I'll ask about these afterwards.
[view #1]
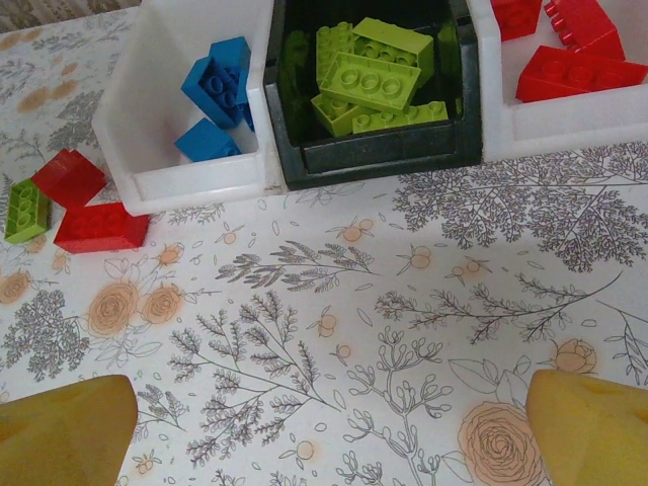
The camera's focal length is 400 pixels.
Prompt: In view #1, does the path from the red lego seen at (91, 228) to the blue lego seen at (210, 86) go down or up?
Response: up

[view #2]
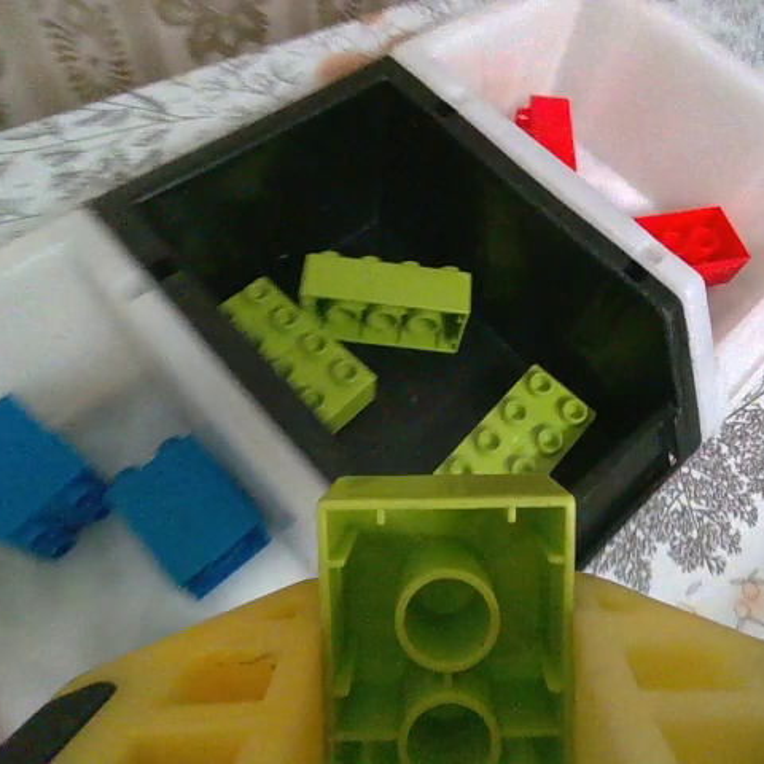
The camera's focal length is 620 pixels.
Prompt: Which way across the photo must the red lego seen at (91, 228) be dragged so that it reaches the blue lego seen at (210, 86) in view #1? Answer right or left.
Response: right

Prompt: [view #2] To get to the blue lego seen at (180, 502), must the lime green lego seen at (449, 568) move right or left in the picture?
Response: left

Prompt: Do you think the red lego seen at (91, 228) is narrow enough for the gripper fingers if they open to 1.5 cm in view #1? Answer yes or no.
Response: no

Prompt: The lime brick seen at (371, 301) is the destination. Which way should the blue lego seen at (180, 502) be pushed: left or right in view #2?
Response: right

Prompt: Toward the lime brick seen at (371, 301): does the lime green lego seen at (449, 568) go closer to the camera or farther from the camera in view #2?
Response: farther

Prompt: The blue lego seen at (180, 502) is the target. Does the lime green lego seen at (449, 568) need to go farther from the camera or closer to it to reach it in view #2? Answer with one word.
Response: farther

